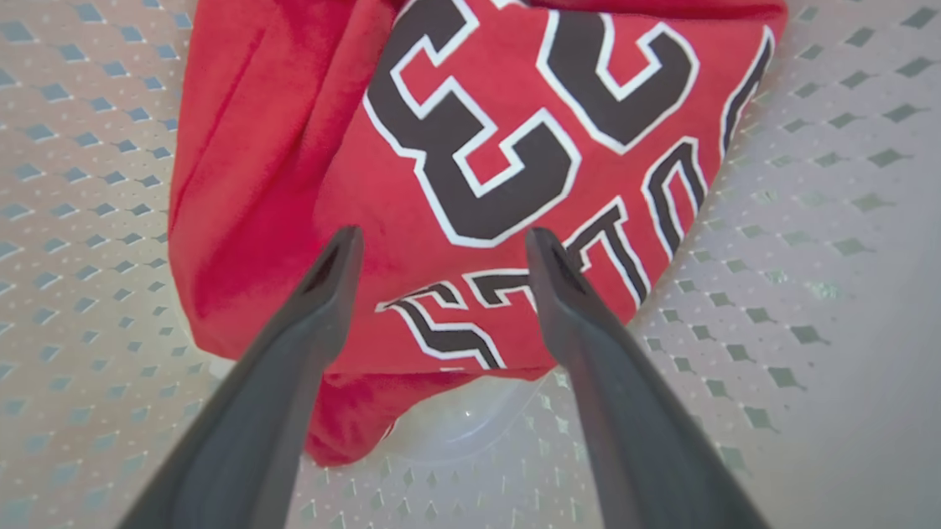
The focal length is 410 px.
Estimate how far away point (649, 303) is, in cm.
15.0
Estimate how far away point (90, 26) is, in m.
0.108
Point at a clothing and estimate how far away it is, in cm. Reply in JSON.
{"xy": [474, 84], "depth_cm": 11.2}
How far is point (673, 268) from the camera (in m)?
0.146
